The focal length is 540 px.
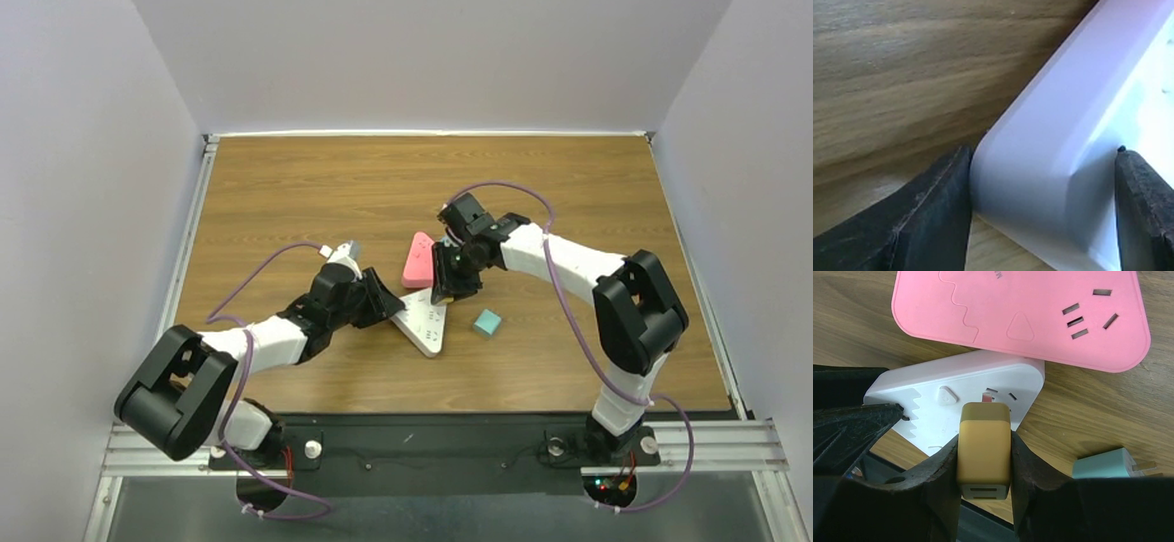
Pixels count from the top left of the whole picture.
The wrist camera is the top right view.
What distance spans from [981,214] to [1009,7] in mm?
71

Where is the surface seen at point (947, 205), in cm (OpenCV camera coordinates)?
(-1.0, 1.5, 12.1)

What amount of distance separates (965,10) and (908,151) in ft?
0.15

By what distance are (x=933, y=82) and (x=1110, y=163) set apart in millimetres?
61

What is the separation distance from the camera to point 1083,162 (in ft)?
0.45

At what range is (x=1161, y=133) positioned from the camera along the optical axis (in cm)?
17.2

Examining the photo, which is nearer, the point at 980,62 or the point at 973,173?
the point at 973,173

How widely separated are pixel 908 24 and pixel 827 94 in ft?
0.10

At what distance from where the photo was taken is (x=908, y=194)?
112 millimetres

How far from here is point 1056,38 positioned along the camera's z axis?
0.19 m

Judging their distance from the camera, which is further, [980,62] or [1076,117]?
[980,62]

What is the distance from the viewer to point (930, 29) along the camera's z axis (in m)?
0.17

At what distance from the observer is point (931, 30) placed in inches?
6.56

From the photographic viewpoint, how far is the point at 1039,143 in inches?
5.49

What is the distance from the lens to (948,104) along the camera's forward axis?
6.87 inches

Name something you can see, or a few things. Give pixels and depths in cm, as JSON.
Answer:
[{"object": "white power strip", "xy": [1096, 99], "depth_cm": 14.5}]

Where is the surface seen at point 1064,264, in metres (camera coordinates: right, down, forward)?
(0.021, 0.037, 0.157)
